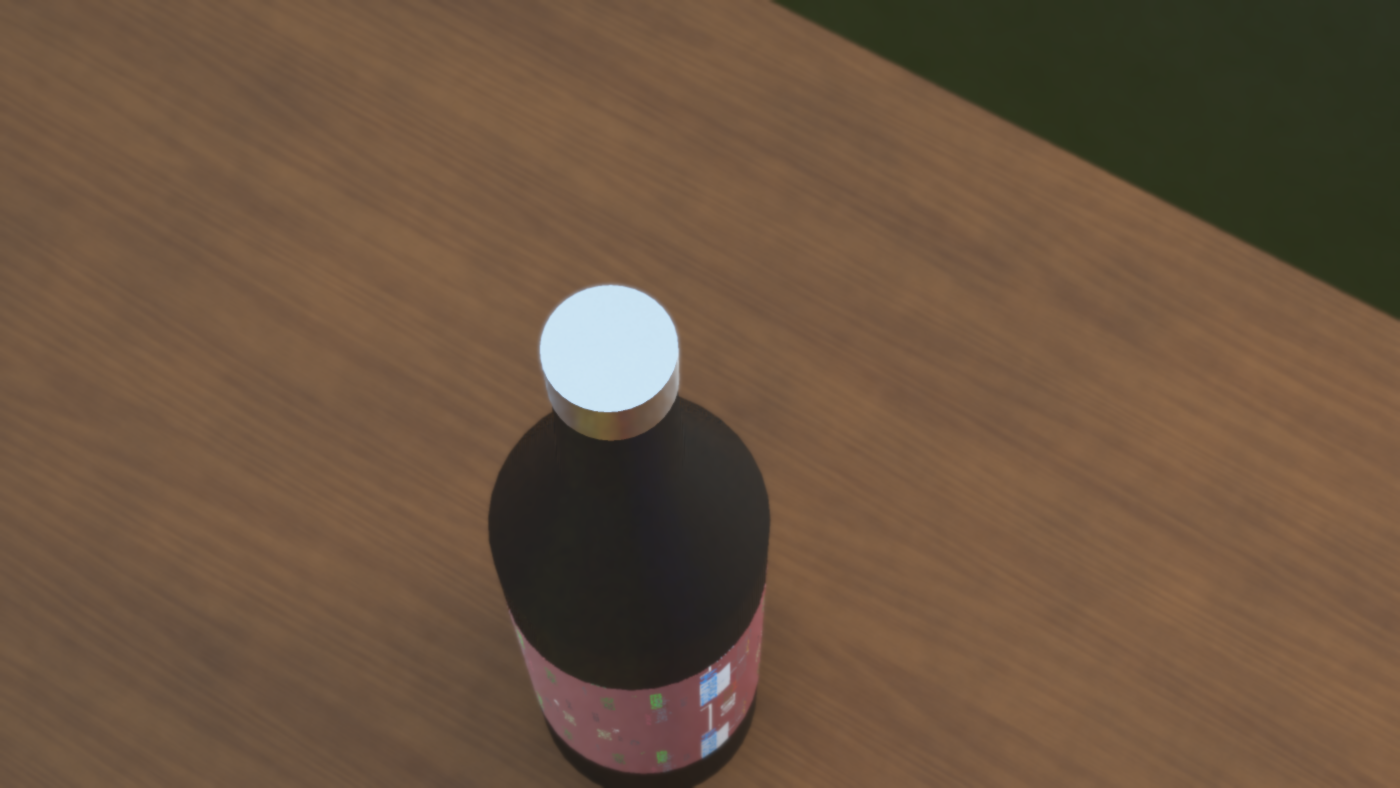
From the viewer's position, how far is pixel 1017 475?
29.70 inches

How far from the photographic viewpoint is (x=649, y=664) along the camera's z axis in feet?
1.796

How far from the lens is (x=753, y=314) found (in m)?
0.780

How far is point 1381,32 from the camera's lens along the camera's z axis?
1.015 m

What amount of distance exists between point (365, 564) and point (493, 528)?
0.208 metres

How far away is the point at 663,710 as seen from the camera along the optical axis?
597mm

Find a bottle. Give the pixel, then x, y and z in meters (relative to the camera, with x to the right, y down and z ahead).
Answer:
(632, 553), at (-0.017, 0.040, 0.510)

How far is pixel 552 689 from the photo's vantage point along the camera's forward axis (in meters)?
0.608

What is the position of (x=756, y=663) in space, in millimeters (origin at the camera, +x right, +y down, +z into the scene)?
(18, 85, 646)

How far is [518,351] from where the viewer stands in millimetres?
774

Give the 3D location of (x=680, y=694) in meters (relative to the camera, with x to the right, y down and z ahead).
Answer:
(-0.006, 0.085, 0.585)

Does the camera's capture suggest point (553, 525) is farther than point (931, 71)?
No

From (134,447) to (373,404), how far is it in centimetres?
8.9

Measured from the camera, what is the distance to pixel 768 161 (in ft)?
2.639

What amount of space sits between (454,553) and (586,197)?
151mm

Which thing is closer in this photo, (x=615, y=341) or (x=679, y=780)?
(x=615, y=341)

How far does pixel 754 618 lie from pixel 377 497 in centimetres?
21.8

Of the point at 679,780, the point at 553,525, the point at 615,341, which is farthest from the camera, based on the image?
the point at 679,780
